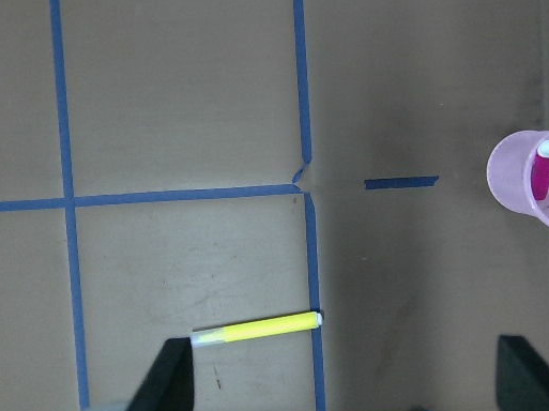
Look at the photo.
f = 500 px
Along its own axes, the gripper should go toward the pink pen by 17 centimeters to the right and 4 centimeters up.
The along-axis distance from the fingertips to the pink pen works out to 23 centimeters.
